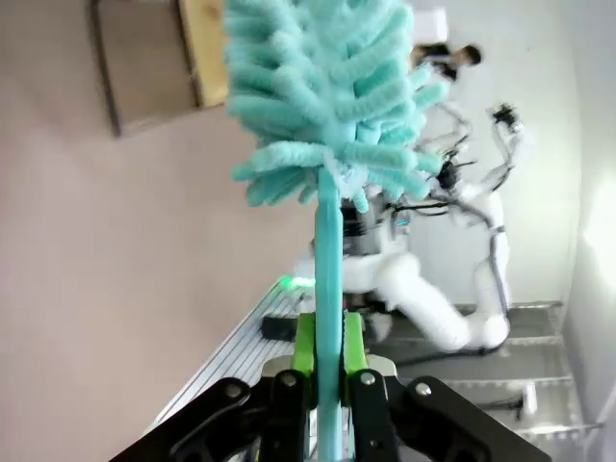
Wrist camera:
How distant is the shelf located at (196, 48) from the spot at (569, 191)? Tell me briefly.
Roughly 3.88 m in a straight line.

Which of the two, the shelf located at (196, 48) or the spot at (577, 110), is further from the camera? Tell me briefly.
The spot at (577, 110).

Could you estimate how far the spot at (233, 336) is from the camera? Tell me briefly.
About 0.84 m from the camera.

